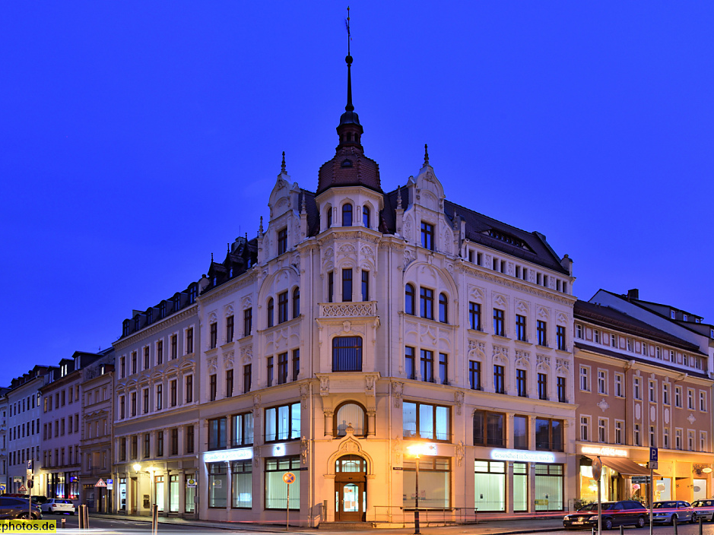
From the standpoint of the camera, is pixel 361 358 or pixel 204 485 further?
pixel 204 485

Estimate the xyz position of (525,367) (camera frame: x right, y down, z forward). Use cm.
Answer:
(1029, 613, 5158)

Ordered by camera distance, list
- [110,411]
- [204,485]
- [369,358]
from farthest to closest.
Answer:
[110,411] > [204,485] > [369,358]

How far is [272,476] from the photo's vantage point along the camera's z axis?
152ft

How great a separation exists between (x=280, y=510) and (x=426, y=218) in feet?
58.2

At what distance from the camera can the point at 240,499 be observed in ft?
161

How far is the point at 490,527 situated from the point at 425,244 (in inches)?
604

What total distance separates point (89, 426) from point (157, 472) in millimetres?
18205

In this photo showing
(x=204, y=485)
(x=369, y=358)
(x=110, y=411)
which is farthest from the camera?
(x=110, y=411)

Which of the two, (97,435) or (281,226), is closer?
(281,226)

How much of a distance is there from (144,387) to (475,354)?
28.5 metres

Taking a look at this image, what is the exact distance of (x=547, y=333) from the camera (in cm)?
5389

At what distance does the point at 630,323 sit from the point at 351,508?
33947 millimetres

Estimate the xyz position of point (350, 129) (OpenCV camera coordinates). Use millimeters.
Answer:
(-347, -7892, 48189)

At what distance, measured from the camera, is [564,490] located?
2061 inches

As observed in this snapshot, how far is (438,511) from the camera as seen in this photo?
4405 centimetres

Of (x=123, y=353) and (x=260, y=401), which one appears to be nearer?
(x=260, y=401)

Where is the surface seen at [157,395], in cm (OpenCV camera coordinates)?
(-1474, 944, 6219)

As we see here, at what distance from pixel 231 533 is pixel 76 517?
30.0m

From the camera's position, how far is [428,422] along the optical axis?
44.6 metres

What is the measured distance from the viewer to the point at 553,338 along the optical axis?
177 feet

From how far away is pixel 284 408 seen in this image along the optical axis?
151ft

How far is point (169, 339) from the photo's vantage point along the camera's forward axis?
61650mm
